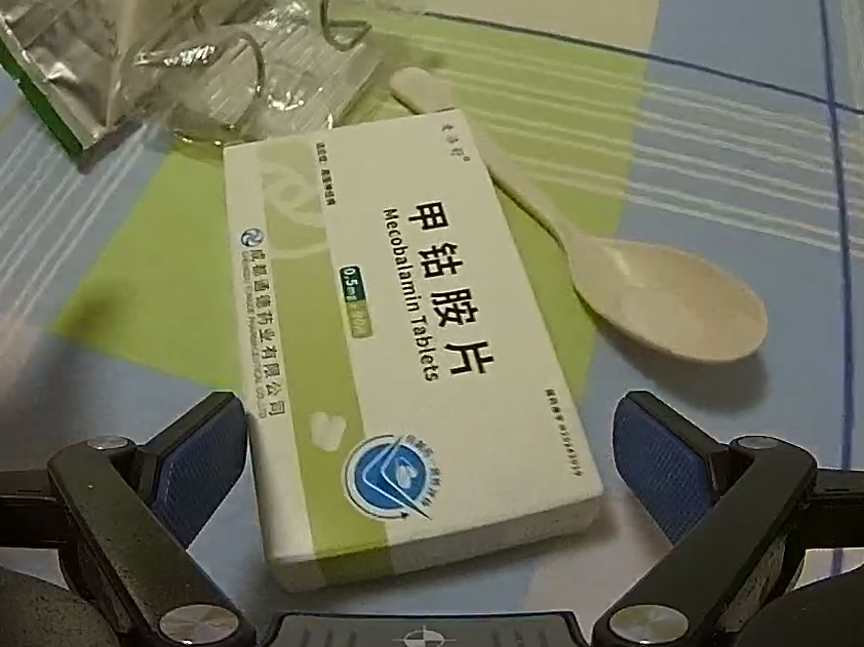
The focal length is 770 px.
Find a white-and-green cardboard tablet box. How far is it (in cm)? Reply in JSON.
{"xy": [416, 433], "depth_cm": 15.8}
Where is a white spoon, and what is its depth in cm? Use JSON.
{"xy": [667, 298], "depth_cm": 19.2}
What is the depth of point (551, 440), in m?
0.157
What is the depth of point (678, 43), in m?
0.286
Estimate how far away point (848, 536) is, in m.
0.083
